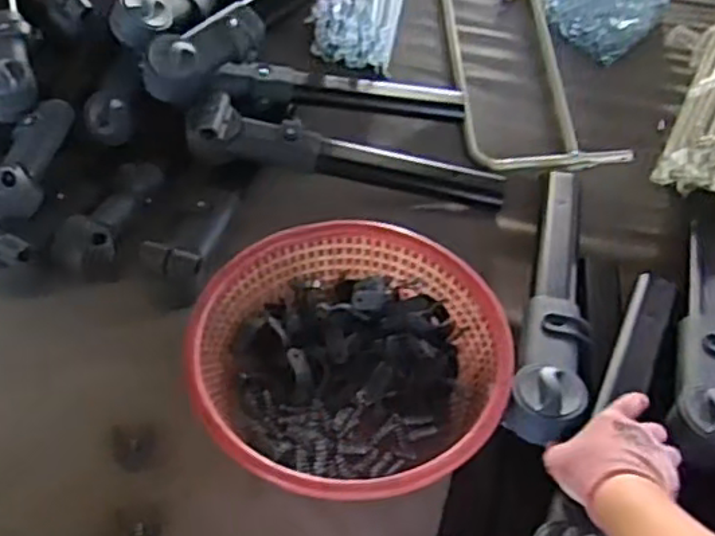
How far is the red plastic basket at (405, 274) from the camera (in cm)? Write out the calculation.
Edges: (185, 360), (515, 360)
Physical span ≈ 32.8 cm
Span in the image = 515 - 185 = 330 px
Focal length ≈ 750 px
Depth = focal length * physical span / span in the image = 750 * 32.8 / 330 = 74.5 cm
